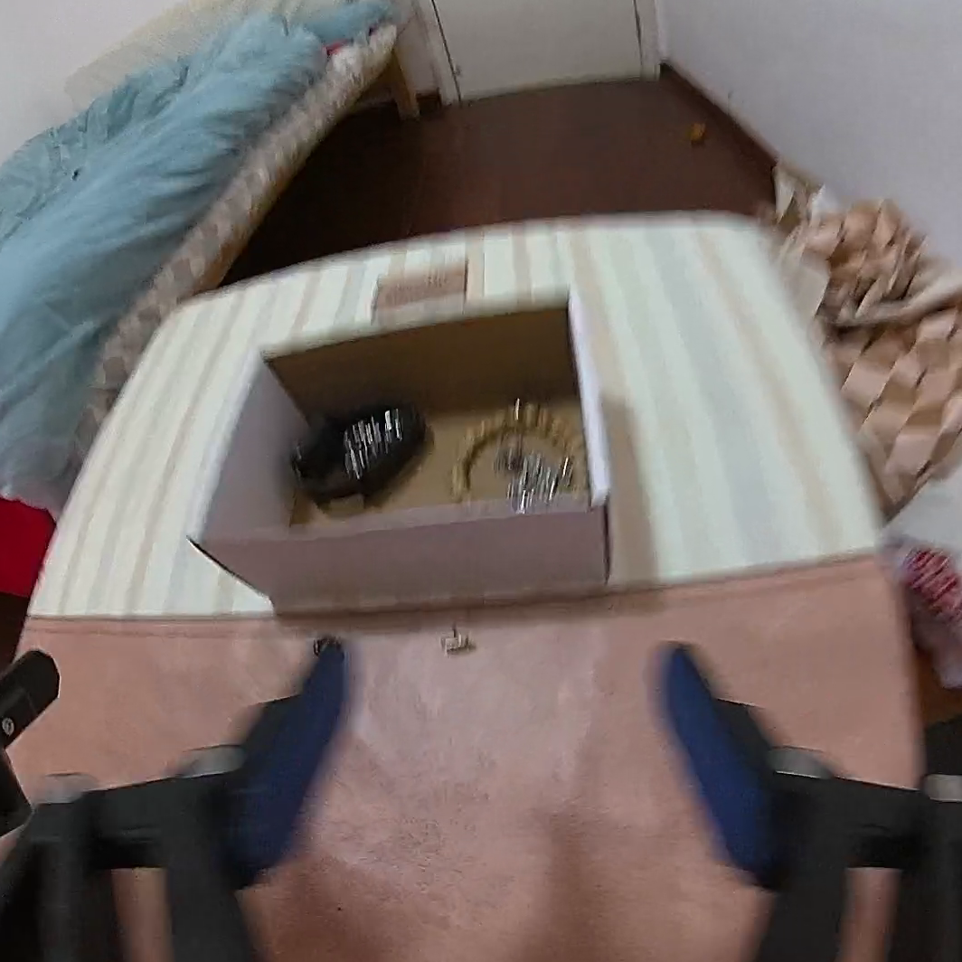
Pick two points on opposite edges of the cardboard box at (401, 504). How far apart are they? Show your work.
True size ~ 14.2 cm
Edges: (380, 329), (413, 604)
Apparent size = sqrt((413 - 380)**2 + (604 - 329)**2) = 277 px
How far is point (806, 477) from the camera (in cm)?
25.9
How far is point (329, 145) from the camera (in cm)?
189.4
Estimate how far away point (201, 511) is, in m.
0.228
